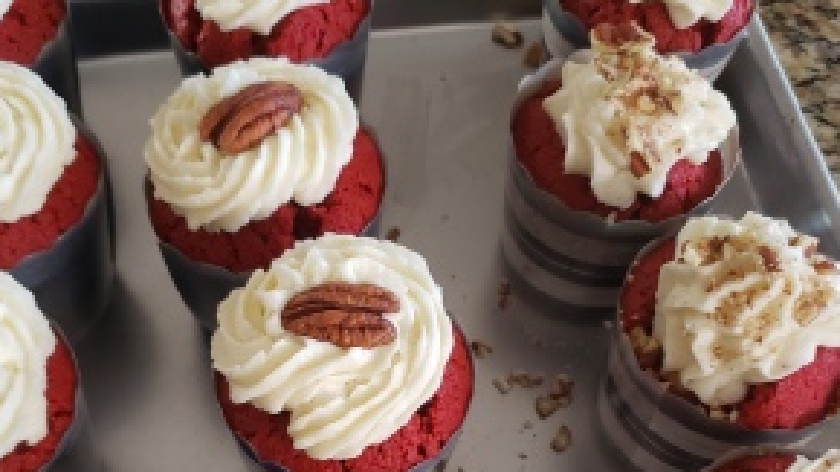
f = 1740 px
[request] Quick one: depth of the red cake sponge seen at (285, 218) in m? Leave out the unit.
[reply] 0.447
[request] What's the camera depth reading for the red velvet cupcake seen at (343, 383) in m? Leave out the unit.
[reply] 0.411
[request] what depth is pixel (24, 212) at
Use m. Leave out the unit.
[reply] 0.447
